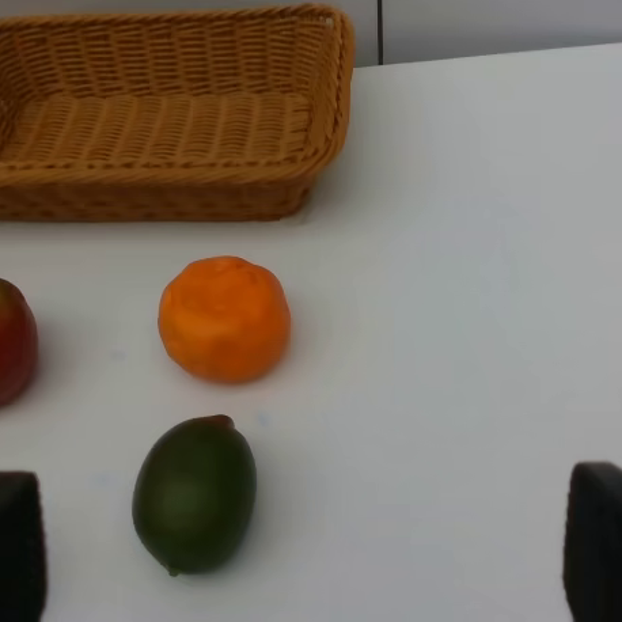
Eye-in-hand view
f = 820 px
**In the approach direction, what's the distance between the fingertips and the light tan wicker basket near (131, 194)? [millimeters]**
418 mm

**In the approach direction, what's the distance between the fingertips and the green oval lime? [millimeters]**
203 mm

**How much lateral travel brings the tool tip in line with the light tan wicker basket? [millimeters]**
98 mm to the left

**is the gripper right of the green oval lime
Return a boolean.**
true

